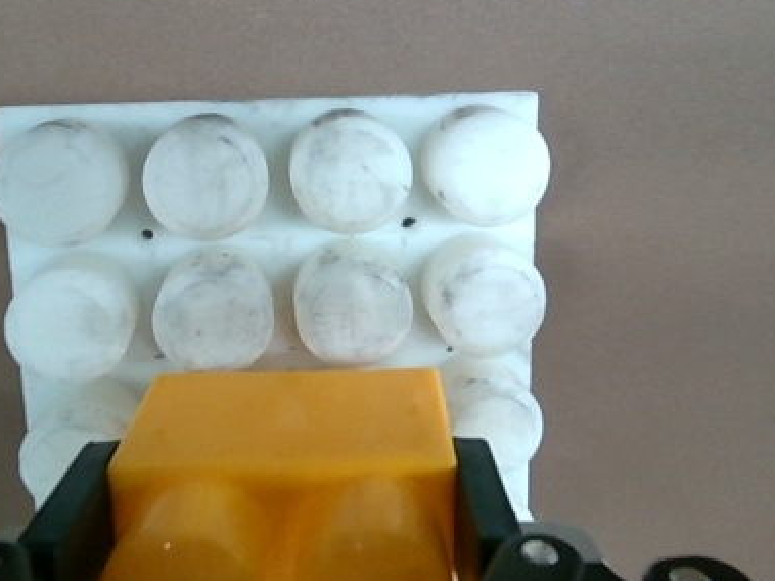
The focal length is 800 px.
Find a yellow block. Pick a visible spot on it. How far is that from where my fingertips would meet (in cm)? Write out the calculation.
Where the fingertips would meet: pixel (287, 474), depth ≈ 16.4 cm
Yellow block: pixel (275, 492), depth ≈ 13.8 cm
Ahead = object depth - fingertip depth = 13.8 - 16.4 = -2.6 cm
Right of the fingertips ≈ -0.1 cm
Down from the fingertips ≈ -0.7 cm
Total distance = √(ahead² + right² + down²) = √((-2.6)² + (-0.1)² + (-0.7)²) = 2.7 cm
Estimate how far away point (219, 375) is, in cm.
17.2
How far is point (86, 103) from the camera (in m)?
0.189
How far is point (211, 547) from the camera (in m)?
0.126
